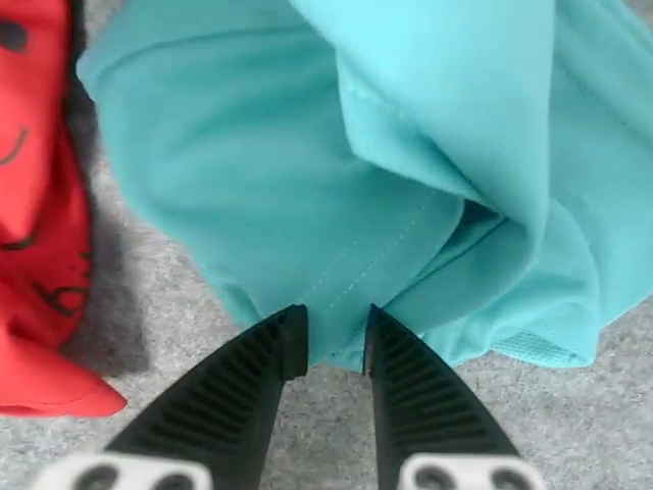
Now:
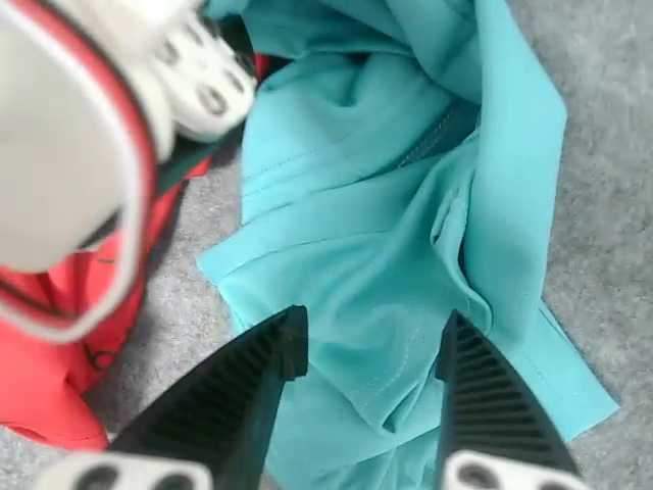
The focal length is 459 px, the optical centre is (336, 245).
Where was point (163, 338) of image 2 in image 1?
[141, 254]
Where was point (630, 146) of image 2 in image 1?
out of view
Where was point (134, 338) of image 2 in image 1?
[102, 263]
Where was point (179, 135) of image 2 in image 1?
moved
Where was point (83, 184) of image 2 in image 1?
out of view
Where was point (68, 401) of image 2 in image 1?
[35, 366]
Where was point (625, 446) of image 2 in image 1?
out of view
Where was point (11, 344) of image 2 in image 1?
out of view
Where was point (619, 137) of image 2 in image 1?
out of view
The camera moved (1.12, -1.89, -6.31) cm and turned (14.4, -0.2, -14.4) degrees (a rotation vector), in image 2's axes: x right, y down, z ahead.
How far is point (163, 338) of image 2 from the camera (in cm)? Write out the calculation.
Match in image 1: (141, 254)
Lens distortion: small
Without the rotation = (141, 254) rotated by (-14.4, 0.2, 14.4) degrees = (128, 320)
Shift in x = 128 − 163 = -35 px
Pixels from centre = 128 − 336 = -208 px
Depth = (focal length × move right − pixels from centre × move ahead) / shift = (459 × 1.12 − (-208) × (-6.31)) / (-35) = (514.08 − 1312.48) / (-35) = -798.4 / (-35) = 22.8 cm
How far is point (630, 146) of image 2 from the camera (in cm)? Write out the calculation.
Match in image 1: out of view, so can't triangulate
Depth ≈ 18.6 cm
